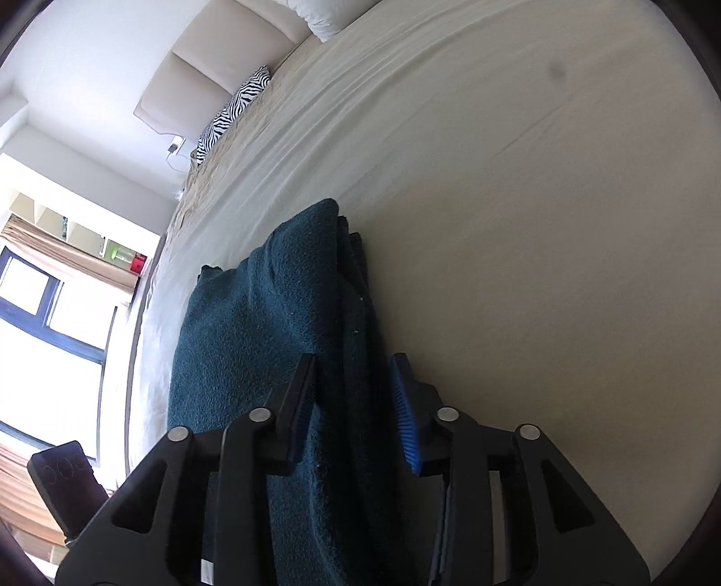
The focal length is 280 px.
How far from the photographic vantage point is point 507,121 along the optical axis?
160 mm

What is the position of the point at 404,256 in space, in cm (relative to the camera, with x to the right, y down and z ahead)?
(3.4, -2.3, 18.6)

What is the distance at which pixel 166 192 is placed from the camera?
6.205ft

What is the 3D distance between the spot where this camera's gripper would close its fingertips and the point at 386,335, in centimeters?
5.0

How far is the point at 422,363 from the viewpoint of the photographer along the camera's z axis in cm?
15.3

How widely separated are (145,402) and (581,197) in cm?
91.2

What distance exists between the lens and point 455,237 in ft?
0.54

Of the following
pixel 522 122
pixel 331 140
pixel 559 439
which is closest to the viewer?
pixel 559 439

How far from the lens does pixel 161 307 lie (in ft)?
2.21

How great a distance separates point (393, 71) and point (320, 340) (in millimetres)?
355

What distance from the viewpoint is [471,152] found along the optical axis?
0.17 meters

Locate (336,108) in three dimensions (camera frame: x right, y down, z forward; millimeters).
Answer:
(-25, -265, 344)

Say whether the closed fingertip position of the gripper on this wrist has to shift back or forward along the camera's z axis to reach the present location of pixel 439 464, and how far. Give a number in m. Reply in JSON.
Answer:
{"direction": "back", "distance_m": 0.065}

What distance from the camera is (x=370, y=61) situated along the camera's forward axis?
349mm

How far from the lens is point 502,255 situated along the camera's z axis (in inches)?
5.56

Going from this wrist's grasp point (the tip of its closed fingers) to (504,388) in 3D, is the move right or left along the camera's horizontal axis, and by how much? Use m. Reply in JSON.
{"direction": "right", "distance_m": 0.073}

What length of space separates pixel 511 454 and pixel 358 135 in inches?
12.35

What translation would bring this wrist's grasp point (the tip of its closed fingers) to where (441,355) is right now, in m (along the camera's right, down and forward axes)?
(0.047, -0.001, 0.018)

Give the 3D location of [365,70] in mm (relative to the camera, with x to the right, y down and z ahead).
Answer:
(18, -349, 344)

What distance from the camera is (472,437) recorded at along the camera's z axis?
6.6 cm

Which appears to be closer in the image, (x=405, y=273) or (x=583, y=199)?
(x=583, y=199)

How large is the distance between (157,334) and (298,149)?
62.5 cm

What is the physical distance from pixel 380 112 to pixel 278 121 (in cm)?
37.9

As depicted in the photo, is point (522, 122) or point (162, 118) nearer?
point (522, 122)

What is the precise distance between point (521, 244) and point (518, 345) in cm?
5.6

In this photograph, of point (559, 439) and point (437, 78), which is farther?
point (437, 78)

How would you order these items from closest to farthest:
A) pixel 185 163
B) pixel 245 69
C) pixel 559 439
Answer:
pixel 559 439, pixel 245 69, pixel 185 163
